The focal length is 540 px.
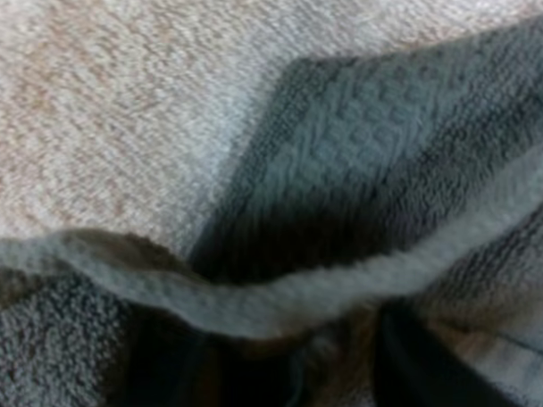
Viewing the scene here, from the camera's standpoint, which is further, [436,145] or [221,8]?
[221,8]

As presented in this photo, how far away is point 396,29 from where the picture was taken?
148 mm

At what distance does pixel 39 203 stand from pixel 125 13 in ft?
0.185

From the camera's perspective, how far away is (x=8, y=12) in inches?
5.71

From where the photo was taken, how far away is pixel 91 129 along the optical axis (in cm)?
14.9

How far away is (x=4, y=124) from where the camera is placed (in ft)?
0.487

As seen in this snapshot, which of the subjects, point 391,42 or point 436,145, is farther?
point 391,42

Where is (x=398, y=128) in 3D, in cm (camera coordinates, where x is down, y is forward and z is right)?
(-1.7, 12.1, 2.8)

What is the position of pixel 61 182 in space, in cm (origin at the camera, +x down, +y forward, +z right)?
(-0.6, 15.1, -5.8)

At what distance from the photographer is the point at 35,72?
5.79 inches

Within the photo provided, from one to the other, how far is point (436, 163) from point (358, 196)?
1.8 centimetres

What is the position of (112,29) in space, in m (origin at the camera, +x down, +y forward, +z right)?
(-0.046, 0.146, -0.042)

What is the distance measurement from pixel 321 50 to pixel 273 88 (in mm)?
17

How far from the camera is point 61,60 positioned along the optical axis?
147mm

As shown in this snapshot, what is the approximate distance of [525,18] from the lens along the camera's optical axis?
0.486ft

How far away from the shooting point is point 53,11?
14.5cm

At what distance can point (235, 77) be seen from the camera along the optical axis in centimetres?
14.9

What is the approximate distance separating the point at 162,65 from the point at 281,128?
0.042m

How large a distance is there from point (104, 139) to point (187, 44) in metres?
0.034

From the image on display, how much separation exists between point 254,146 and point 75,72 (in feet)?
0.174

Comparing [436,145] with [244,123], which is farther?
[244,123]
